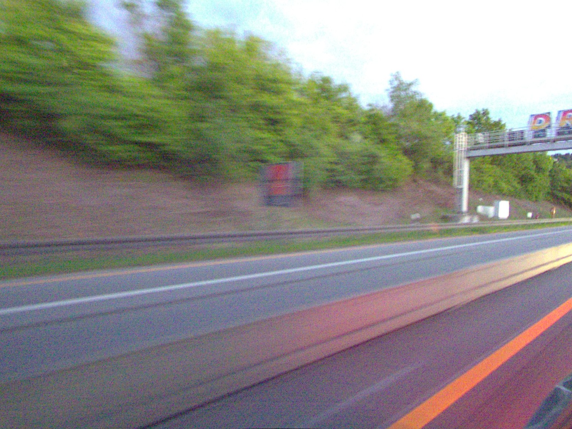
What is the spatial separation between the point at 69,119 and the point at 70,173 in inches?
85.8

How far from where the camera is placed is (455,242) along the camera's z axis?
16696 mm

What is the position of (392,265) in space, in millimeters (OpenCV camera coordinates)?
(2906, 1335, 9703)

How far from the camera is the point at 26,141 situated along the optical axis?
15.6 m

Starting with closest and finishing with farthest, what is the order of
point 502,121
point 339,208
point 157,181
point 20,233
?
point 20,233 → point 157,181 → point 339,208 → point 502,121

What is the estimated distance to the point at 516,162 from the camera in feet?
186

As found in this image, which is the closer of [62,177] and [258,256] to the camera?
[258,256]

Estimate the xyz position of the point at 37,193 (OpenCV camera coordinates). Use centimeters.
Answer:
(-938, -75, 1326)

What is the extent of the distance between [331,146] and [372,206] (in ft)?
17.7

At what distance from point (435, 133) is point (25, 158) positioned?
113 feet

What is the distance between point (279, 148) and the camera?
73.4 feet

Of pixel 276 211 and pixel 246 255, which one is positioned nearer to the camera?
pixel 246 255

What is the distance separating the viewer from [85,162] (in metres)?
16.1

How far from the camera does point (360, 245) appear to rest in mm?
15290

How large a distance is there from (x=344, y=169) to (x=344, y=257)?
54.7 feet

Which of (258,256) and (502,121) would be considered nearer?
(258,256)

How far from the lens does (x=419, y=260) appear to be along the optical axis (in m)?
10.5

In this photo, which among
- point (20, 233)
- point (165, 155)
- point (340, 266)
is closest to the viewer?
point (340, 266)

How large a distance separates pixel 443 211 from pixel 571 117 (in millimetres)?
11083

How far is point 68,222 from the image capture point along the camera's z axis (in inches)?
495

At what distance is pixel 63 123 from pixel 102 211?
497cm

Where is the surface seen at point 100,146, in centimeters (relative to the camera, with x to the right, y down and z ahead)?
(-843, -299, 1603)

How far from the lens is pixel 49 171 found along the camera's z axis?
1465cm
